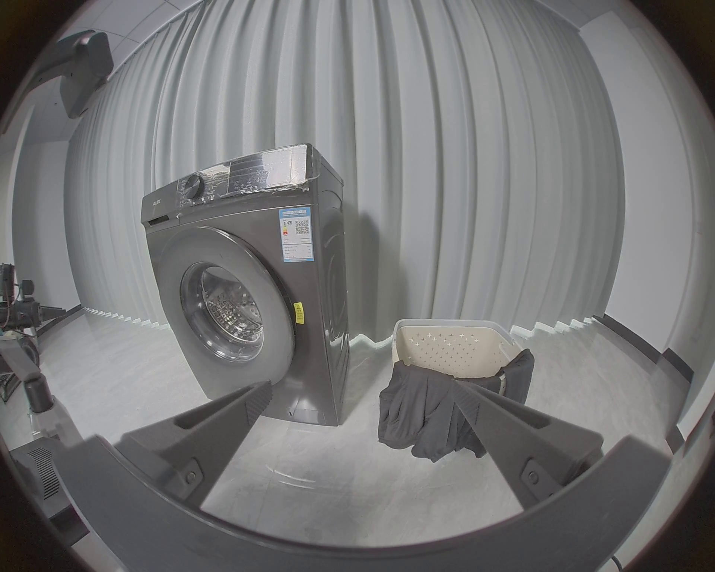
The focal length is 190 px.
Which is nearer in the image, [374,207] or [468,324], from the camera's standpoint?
[468,324]

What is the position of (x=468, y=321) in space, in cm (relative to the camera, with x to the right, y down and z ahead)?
(39.1, 12.7, 62.0)

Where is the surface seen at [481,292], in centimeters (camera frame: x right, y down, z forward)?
(68.4, 3.5, 96.3)

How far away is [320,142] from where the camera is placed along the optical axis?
77.0 centimetres

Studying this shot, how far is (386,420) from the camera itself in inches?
17.64

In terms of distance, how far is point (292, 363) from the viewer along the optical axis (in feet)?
1.62

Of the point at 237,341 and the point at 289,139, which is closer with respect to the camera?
the point at 237,341

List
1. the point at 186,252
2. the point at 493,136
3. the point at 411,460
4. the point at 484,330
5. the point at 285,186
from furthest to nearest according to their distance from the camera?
the point at 493,136
the point at 484,330
the point at 411,460
the point at 186,252
the point at 285,186

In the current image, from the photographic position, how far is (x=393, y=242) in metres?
0.92

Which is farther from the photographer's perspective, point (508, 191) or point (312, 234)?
point (508, 191)

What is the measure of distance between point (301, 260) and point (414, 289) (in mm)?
730

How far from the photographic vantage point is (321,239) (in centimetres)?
40.3

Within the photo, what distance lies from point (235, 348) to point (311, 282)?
378 mm

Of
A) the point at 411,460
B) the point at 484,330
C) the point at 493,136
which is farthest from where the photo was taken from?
the point at 493,136

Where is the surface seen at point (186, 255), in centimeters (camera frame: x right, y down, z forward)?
(-42.7, -7.6, 38.5)

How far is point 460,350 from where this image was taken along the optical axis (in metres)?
0.65

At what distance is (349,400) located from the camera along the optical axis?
723 millimetres

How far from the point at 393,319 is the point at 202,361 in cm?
91.6

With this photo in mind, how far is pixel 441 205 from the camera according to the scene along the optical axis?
2.791 feet

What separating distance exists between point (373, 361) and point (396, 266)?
1.639 feet

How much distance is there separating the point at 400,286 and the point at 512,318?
0.73 m

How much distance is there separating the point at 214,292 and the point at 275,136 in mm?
824

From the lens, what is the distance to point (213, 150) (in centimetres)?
79.5
